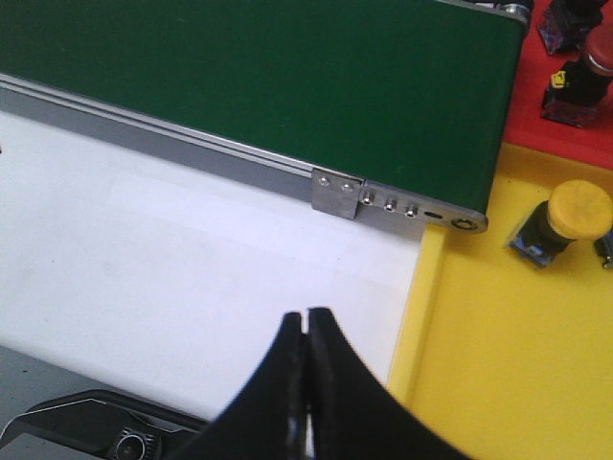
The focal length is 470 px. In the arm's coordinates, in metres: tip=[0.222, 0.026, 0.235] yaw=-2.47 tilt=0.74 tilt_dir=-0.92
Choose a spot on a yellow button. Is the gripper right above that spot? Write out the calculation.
Yellow button: at (579, 211)
Where the gripper would land: (310, 387)
Gap right in the image: about 0.161 m
Gap up in the image: about 0.093 m
Image right, in the arm's axes = (cos(yaw), sin(yaw)) = (cos(-2.47), sin(-2.47)) = (-0.783, -0.622)
Image up, in the arm's axes = (-sin(yaw), cos(yaw)) = (0.622, -0.783)
Move = gap right * image right + gap up * image up = 0.161 * (-0.783, -0.622) + 0.093 * (0.622, -0.783) = (-0.068, -0.173) m
Target = tip + move = (0.222, 0.026) + (-0.068, -0.173) = (0.154, -0.147) m
Length of the move = sqrt((-0.068)^2 + (-0.173)^2) = 0.186 m
Lined up (within 0.02 m)? 0.186 >= 0.02, so no
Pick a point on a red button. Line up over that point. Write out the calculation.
Red button: at (599, 43)
Where the gripper would land: (310, 387)
Gap right in the image: about 0.198 m
Gap up in the image: about 0.213 m
Image right, in the arm's axes = (cos(yaw), sin(yaw)) = (cos(-2.47), sin(-2.47)) = (-0.783, -0.622)
Image up, in the arm's axes = (-sin(yaw), cos(yaw)) = (0.622, -0.783)
Move = gap right * image right + gap up * image up = 0.198 * (-0.783, -0.622) + 0.213 * (0.622, -0.783) = (-0.023, -0.290) m
Target = tip + move = (0.222, 0.026) + (-0.023, -0.290) = (0.199, -0.264) m
Length of the move = sqrt((-0.023)^2 + (-0.290)^2) = 0.291 m
Lined up already (within 0.02 m)? 0.291 >= 0.02, so no
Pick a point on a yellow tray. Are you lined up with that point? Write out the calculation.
Yellow tray: at (503, 366)
Where the gripper would land: (310, 387)
Gap right in the image: about 0.131 m
Gap up in the image: about 0.012 m
Image right, in the arm's axes = (cos(yaw), sin(yaw)) = (cos(-2.47), sin(-2.47)) = (-0.783, -0.622)
Image up, in the arm's axes = (-sin(yaw), cos(yaw)) = (0.622, -0.783)
Move = gap right * image right + gap up * image up = 0.131 * (-0.783, -0.622) + 0.012 * (0.622, -0.783) = (-0.095, -0.091) m
Target = tip + move = (0.222, 0.026) + (-0.095, -0.091) = (0.127, -0.065) m
Length of the move = sqrt((-0.095)^2 + (-0.091)^2) = 0.132 m
Lined up (within 0.02 m)? 0.132 >= 0.02, so no
